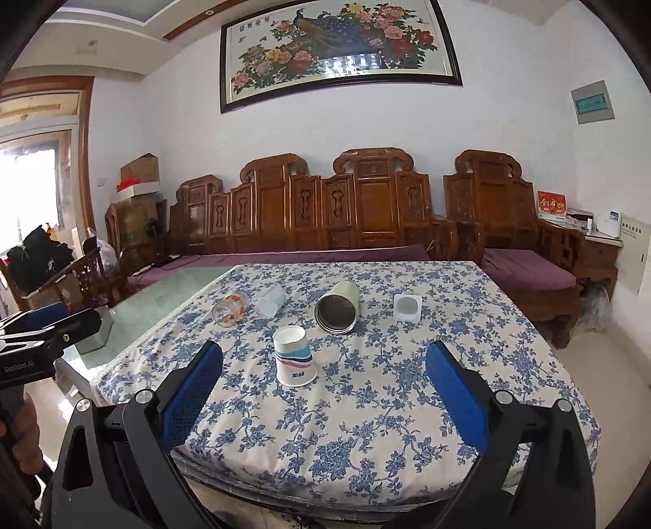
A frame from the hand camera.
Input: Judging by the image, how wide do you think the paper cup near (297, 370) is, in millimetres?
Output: 58
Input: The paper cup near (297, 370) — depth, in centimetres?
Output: 38
